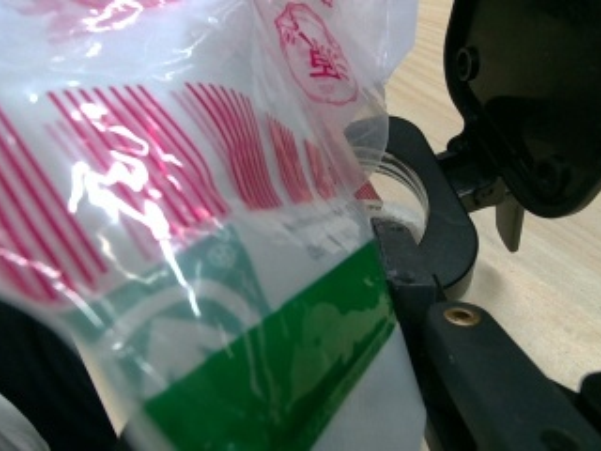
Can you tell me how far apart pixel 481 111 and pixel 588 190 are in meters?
0.049

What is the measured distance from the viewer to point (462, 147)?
5.11 inches

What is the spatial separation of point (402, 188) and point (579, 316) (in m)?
0.102

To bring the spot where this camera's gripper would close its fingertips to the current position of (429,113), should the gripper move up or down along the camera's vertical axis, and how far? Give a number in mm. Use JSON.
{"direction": "up", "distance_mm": 78}

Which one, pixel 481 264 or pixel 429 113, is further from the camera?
pixel 429 113

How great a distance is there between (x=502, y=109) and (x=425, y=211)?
3.7 centimetres

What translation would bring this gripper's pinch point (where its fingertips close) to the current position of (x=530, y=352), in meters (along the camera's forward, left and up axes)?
(0.054, -0.080, -0.047)

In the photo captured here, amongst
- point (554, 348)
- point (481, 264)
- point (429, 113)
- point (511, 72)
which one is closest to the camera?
point (511, 72)

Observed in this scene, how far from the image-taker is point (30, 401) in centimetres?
30.2

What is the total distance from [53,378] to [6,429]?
0.219ft

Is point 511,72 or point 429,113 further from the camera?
point 429,113

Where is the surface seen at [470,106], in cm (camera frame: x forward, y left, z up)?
(12.7, -5.5, 3.8)

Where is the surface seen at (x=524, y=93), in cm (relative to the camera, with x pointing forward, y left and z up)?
(10.1, -5.8, 3.4)

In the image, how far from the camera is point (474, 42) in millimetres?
120

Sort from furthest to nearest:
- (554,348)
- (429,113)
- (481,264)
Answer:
(429,113), (481,264), (554,348)

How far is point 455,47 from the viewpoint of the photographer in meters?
0.128

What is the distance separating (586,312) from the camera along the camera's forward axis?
6.59 inches

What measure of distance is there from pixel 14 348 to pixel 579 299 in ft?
1.261

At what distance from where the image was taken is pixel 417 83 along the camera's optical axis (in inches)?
10.69

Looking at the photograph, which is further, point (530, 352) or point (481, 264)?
point (481, 264)

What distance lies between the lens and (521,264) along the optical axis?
18.7 centimetres

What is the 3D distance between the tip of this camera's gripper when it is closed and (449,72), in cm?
7.0

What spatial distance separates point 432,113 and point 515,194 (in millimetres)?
158

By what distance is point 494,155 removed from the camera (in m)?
0.118

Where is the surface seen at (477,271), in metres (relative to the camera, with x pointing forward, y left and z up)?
(0.190, -0.086, -0.022)

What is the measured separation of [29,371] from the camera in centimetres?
31.8
